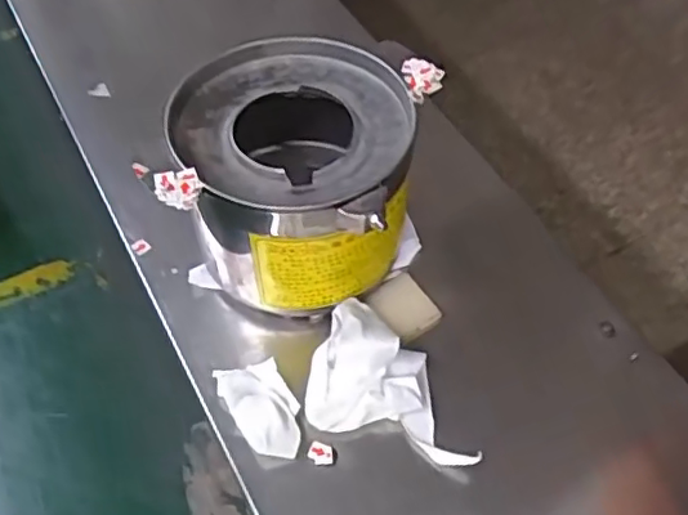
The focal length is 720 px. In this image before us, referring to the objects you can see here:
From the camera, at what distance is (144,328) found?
0.48 m

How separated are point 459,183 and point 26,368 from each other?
334 millimetres

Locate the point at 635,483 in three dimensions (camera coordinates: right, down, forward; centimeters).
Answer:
(24.5, 19.0, 60.5)

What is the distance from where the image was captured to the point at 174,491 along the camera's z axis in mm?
428

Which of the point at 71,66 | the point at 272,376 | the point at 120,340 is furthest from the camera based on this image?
the point at 71,66

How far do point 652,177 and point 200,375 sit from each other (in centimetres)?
130.3

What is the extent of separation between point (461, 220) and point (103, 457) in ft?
0.98

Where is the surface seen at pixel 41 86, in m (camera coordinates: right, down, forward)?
(-0.237, -0.134, 0.565)

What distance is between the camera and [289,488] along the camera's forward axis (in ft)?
1.31

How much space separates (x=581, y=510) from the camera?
60.9 cm

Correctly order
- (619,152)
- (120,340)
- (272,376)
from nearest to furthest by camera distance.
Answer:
(272,376), (120,340), (619,152)

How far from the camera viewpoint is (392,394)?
42.2 cm

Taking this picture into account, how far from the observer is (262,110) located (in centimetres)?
45.6

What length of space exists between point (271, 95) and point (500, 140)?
45.46 inches

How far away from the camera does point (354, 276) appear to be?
1.434ft

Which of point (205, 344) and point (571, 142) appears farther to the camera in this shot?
point (571, 142)

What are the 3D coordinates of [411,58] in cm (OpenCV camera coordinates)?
(4.1, -12.1, 43.8)

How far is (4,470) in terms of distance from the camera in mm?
430

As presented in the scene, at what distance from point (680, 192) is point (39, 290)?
1328mm

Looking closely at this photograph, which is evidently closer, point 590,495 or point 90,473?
point 90,473

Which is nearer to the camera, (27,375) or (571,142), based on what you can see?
(27,375)

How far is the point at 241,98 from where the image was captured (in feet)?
1.46

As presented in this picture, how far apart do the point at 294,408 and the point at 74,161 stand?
253mm
